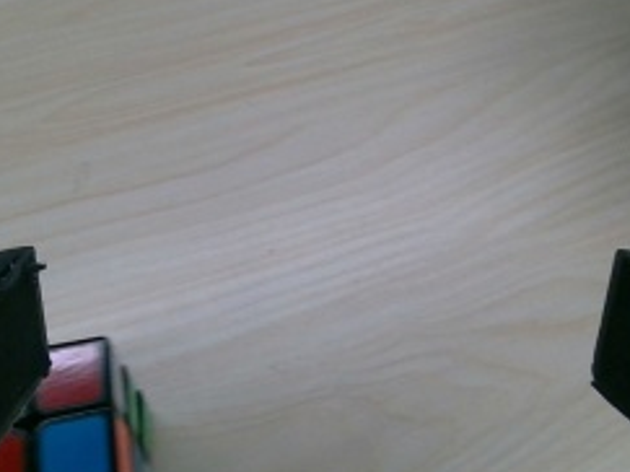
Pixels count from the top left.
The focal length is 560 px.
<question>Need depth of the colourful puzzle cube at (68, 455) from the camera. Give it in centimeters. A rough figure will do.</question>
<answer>12</answer>
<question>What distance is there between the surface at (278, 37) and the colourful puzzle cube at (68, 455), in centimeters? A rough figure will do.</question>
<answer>23</answer>
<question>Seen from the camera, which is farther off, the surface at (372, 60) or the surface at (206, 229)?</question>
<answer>surface at (372, 60)</answer>
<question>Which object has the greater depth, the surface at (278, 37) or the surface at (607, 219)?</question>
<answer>surface at (278, 37)</answer>
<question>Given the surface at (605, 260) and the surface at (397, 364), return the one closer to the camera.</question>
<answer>surface at (397, 364)</answer>
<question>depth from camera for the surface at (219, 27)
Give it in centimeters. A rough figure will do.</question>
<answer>29</answer>
